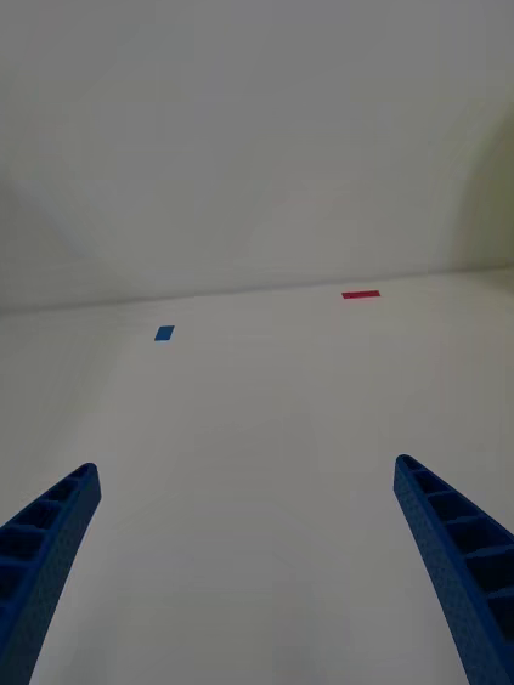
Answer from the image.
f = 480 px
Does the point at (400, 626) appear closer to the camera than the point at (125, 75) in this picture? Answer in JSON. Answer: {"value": true}
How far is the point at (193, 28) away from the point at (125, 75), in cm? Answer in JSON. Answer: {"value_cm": 8.9}
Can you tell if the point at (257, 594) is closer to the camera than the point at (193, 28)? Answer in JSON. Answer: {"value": true}
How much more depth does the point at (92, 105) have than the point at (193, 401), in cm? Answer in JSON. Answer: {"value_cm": 8.8}
